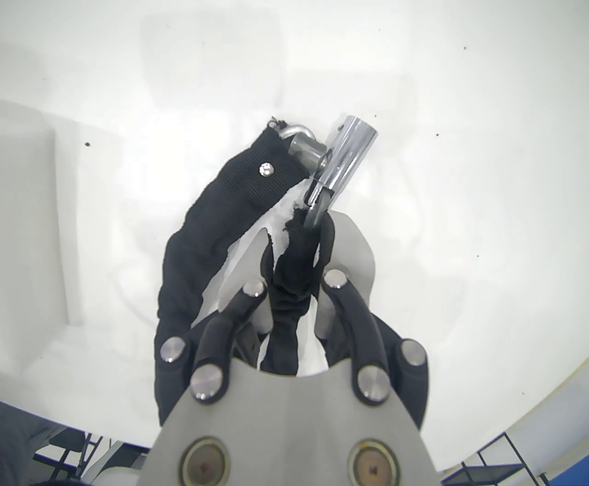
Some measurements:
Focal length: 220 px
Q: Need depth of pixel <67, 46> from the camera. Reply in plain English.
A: 9.6 cm, roughly.
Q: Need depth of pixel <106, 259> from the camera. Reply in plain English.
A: 14.2 cm, roughly.
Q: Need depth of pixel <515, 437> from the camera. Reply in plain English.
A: 173.7 cm, roughly.
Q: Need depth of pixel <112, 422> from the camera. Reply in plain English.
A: 22.7 cm, roughly.
